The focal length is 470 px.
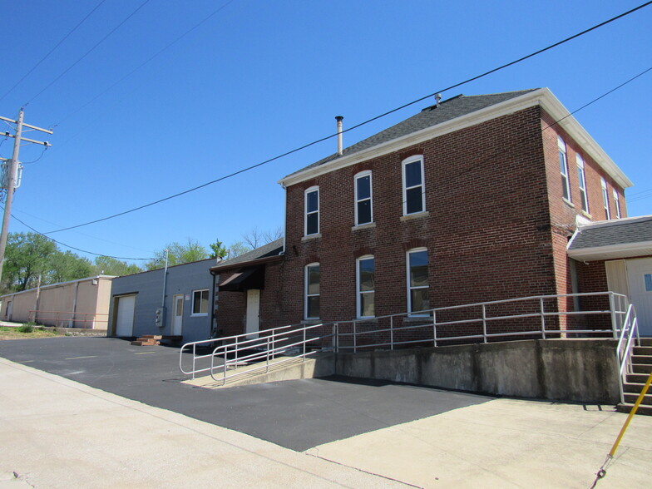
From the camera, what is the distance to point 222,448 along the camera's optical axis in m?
6.12

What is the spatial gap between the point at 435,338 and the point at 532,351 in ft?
7.77

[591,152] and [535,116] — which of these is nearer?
[535,116]

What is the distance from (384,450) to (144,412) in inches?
178

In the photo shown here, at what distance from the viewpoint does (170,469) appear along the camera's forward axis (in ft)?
17.4

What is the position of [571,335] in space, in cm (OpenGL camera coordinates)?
(603, -223, -1151)

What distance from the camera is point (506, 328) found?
1165 cm

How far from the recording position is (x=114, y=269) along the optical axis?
79312 millimetres

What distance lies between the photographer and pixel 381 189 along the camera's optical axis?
1516 cm

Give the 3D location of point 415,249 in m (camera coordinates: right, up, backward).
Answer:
(2.66, -0.14, -13.98)

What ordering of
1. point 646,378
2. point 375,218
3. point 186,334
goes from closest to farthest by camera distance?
point 646,378, point 375,218, point 186,334

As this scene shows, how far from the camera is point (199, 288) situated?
22.2m

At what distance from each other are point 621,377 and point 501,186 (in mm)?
5403

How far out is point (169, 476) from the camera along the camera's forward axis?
506 cm

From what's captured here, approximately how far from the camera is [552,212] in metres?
11.5

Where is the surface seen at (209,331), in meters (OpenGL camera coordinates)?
(-5.15, -3.85, -20.81)

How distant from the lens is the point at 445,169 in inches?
535

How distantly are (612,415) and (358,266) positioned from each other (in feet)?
28.4

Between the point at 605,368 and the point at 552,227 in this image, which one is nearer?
the point at 605,368

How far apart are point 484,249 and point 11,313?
5900 centimetres

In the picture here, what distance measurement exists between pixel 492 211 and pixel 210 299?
13.5 meters

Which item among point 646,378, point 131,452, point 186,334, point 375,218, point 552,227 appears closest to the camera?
point 131,452

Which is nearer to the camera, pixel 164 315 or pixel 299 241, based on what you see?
pixel 299 241
